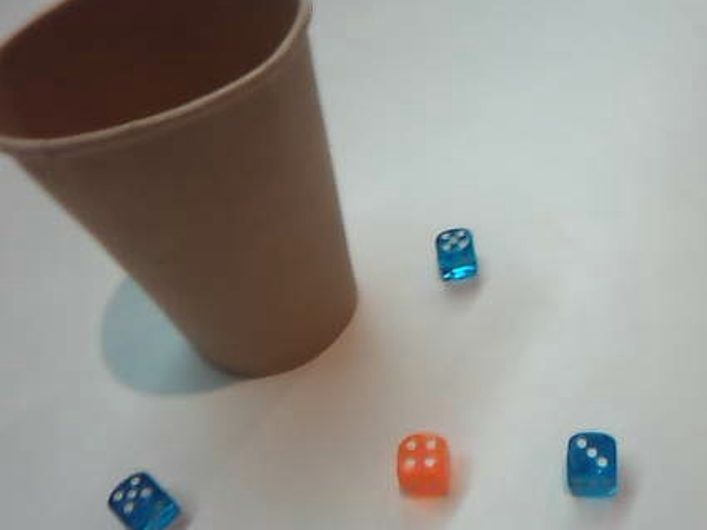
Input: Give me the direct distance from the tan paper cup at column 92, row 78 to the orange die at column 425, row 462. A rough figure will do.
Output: Around 13 cm.
